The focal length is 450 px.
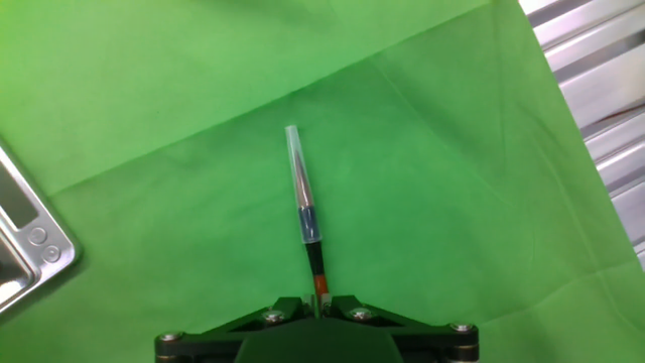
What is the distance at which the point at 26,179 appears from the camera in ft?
0.84

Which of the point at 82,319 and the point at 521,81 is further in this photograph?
the point at 521,81

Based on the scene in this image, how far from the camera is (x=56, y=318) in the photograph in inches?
10.23

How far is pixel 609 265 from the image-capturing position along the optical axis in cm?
28.6

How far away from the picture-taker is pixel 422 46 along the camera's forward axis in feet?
0.92

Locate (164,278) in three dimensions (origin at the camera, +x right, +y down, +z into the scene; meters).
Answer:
(-0.094, 0.059, 0.266)

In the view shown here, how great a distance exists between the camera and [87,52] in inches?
10.42

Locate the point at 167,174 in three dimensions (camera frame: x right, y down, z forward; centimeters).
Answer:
(-9.2, -0.1, 26.7)

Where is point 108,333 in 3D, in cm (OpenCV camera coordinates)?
(-12.5, 8.9, 26.2)

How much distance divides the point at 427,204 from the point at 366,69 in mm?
90

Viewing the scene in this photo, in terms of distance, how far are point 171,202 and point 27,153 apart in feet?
0.28

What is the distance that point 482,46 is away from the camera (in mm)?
282

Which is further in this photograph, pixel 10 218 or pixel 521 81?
pixel 521 81

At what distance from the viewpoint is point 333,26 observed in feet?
0.90

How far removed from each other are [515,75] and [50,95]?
10.88 inches

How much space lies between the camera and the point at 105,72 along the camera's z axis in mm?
265

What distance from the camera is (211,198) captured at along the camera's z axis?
0.27 metres

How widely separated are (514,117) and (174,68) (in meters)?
0.21

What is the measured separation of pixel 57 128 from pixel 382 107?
0.19 meters

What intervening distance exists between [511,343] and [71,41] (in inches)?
12.49
